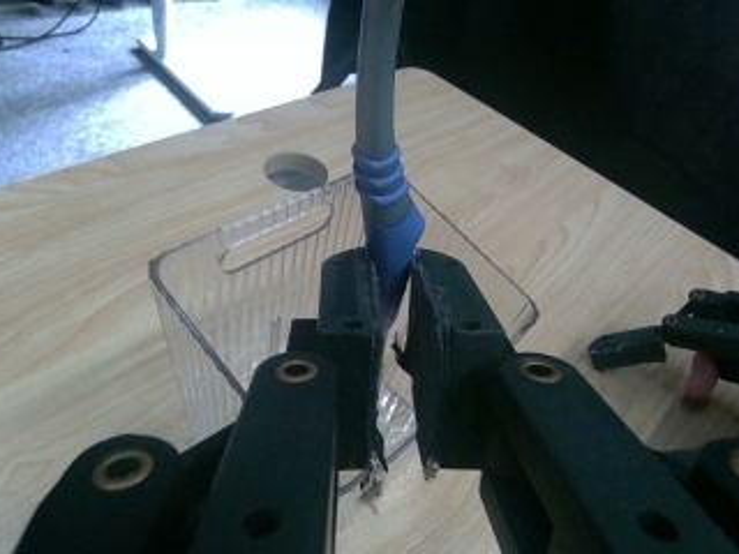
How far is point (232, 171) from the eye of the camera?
0.372 m

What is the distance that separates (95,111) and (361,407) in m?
1.535

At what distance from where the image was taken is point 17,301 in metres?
0.260

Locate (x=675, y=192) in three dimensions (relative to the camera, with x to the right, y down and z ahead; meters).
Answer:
(0.693, -0.192, 1.172)

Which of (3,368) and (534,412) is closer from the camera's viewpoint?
(534,412)

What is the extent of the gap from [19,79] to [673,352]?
1685 mm

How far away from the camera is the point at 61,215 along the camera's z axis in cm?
30.6

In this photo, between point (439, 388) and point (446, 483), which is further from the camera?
point (446, 483)

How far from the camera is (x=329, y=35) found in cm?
137.8

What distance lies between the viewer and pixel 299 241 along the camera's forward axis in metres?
0.202

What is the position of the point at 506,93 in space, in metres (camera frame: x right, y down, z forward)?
(0.368, -0.495, 1.370)

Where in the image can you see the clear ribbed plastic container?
(234, 287)

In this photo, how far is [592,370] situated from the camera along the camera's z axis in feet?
1.043

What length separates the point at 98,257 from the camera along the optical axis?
291mm

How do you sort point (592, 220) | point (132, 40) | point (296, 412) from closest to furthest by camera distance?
point (296, 412) < point (592, 220) < point (132, 40)

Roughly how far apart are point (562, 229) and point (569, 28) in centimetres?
100.0

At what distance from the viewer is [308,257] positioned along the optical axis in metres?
0.214

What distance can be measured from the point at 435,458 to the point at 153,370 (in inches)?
8.17
